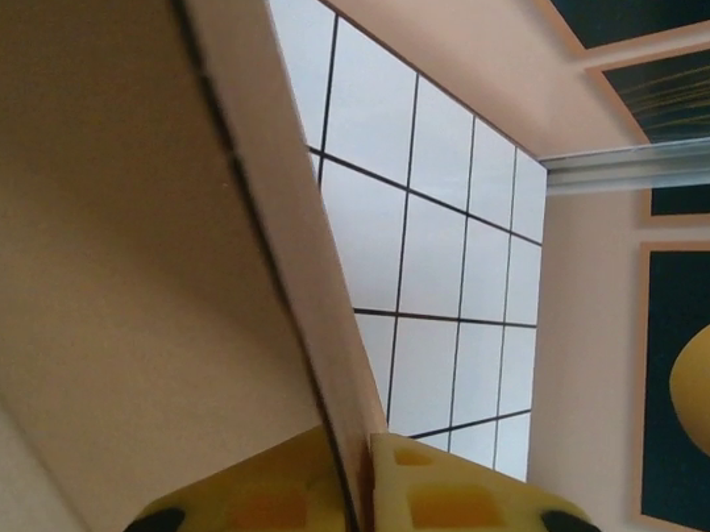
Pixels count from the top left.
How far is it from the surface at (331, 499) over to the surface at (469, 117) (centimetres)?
Estimated: 47.5 cm.
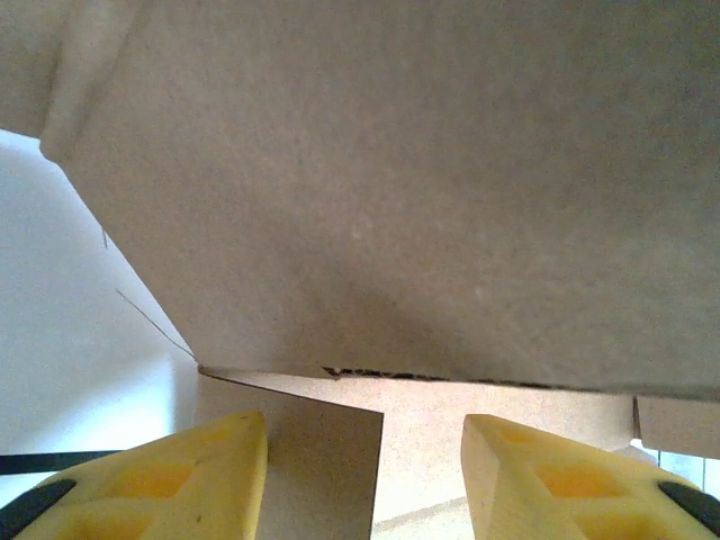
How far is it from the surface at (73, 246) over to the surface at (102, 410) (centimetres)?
Estimated: 3.8 cm.
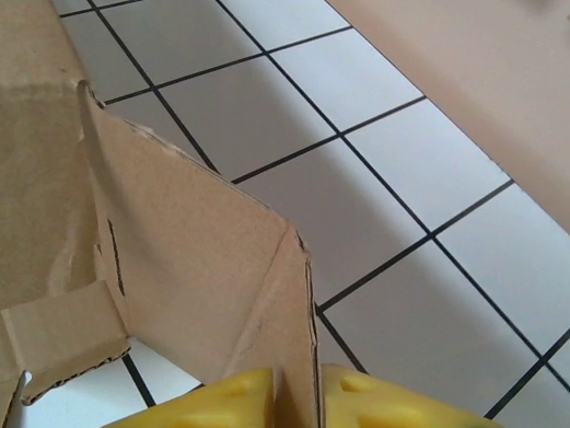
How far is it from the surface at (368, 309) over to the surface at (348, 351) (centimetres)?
Estimated: 2.9 cm.
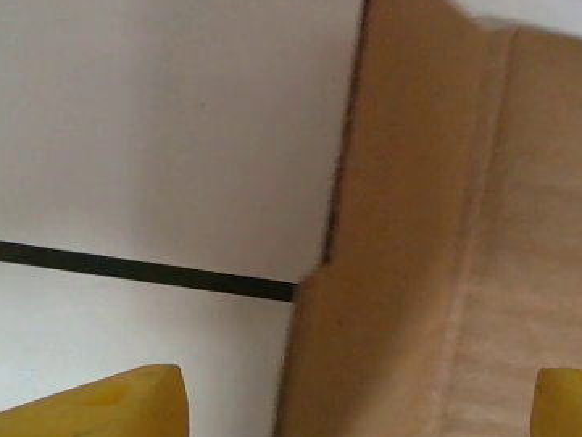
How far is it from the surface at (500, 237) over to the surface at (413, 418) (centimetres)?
Estimated: 4.2 cm.
